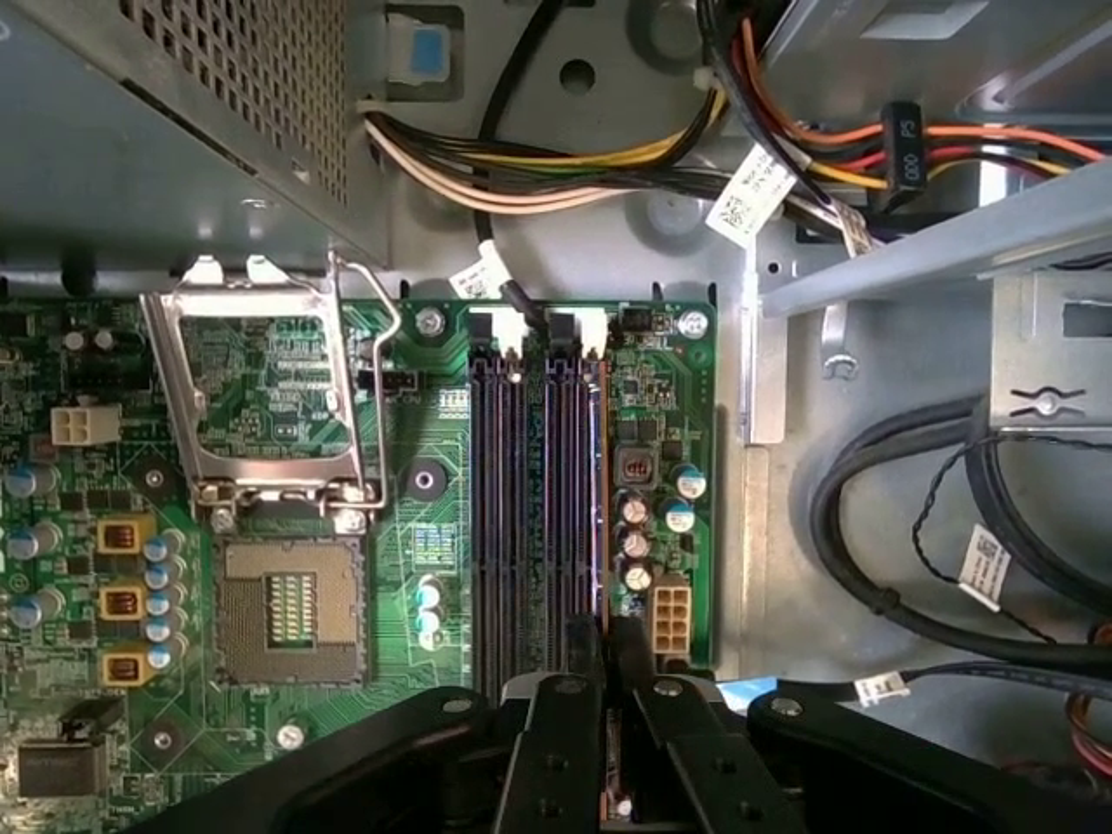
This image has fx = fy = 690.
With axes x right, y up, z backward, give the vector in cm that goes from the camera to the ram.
(1.2, -2.1, -18.4)
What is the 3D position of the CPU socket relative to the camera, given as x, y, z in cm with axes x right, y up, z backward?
(-7.6, -5.2, -19.2)
